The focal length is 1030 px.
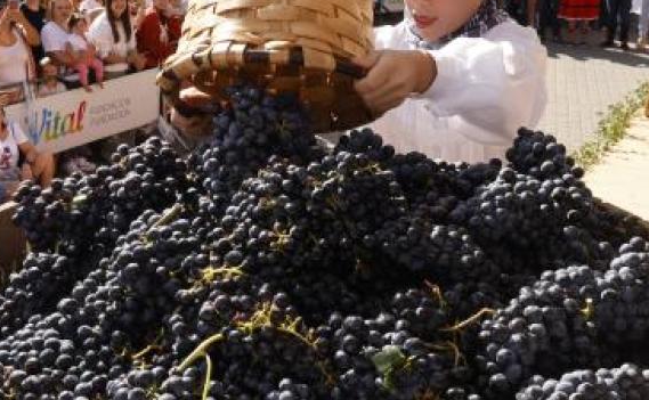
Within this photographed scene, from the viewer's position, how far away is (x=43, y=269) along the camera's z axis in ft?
8.28

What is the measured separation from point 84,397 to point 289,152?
796mm

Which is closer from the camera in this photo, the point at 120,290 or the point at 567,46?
the point at 120,290

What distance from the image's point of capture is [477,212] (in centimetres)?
240

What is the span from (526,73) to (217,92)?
0.88 meters

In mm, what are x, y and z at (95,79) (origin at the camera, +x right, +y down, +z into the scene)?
(-2031, -1072, 8980)

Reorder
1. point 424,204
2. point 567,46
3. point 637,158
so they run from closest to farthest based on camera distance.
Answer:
point 424,204 → point 637,158 → point 567,46

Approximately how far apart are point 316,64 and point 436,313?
0.71 meters

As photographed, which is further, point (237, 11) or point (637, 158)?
point (637, 158)

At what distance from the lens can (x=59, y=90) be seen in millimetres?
8515

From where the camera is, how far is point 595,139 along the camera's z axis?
30.7 feet

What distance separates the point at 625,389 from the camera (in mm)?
2057

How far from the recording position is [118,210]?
2.55 metres

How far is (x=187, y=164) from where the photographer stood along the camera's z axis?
2696 mm

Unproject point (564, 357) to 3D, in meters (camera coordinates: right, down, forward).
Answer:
(0.48, 0.32, 2.17)

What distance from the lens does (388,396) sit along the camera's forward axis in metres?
1.97

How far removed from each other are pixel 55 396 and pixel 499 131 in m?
1.49

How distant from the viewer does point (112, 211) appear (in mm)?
2565

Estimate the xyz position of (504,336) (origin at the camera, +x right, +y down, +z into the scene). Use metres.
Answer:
(0.35, 0.27, 2.12)

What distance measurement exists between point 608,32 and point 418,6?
1273cm

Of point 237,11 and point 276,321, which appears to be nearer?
point 276,321

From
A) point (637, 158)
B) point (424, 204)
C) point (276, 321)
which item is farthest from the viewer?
point (637, 158)

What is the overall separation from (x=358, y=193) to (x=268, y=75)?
461 millimetres
